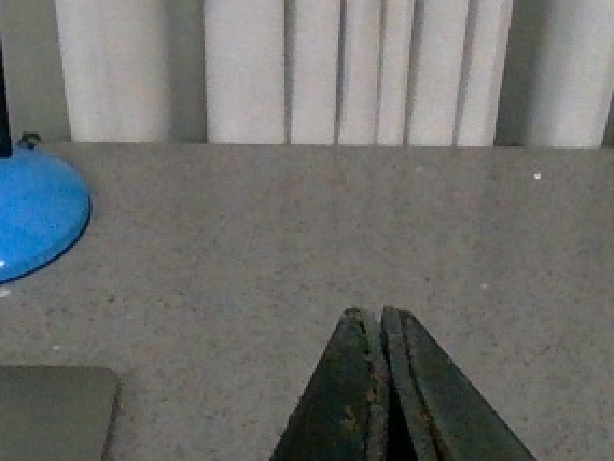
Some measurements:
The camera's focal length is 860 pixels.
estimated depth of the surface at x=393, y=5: 56.1 cm
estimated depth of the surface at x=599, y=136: 64.7 cm
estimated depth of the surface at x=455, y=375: 8.7 cm
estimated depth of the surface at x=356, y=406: 8.1 cm
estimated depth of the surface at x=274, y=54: 58.1 cm
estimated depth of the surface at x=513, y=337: 47.4 cm
